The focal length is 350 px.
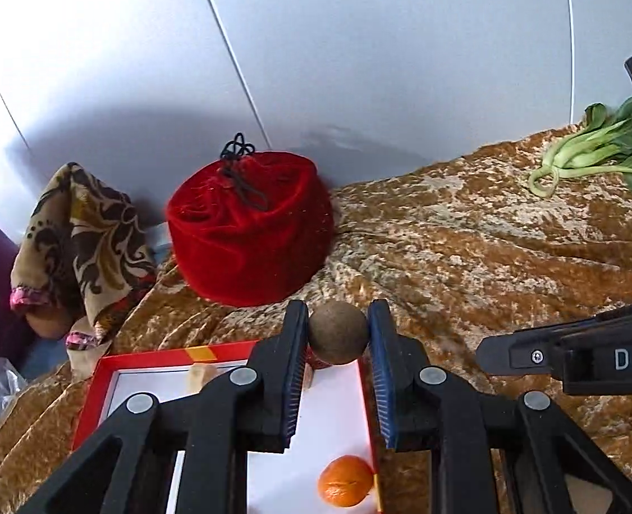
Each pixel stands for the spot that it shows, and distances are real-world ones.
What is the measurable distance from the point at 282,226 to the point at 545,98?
13.79 inches

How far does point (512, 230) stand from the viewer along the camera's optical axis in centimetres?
28.5

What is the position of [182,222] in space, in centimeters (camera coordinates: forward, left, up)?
(30.9, 12.7, 3.0)

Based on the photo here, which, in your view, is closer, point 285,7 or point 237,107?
point 285,7

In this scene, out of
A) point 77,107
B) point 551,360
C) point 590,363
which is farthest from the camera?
point 77,107

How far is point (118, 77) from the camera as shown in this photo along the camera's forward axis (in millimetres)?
327

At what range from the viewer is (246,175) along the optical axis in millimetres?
310

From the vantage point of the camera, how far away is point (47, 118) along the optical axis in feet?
1.18

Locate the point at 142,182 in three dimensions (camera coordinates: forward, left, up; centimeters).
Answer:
(43.6, 24.7, 9.9)

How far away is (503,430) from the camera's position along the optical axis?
0.210ft

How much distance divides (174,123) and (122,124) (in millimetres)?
79

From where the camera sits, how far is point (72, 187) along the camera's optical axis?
13.00 inches

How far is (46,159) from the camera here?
0.41m

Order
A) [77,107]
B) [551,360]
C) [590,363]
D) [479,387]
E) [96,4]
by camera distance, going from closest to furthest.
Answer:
[590,363] < [551,360] < [479,387] < [96,4] < [77,107]

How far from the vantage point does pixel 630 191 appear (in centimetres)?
24.9

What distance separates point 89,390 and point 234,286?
7.47 inches

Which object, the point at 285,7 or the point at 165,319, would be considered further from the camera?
the point at 165,319

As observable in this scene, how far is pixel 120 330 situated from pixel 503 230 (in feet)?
1.34

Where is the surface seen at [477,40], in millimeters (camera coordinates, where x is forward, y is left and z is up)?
(285, -172, 227)

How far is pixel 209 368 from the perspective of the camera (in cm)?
26.9

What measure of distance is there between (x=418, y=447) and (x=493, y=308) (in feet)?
0.71

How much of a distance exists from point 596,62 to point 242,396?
1.593 feet
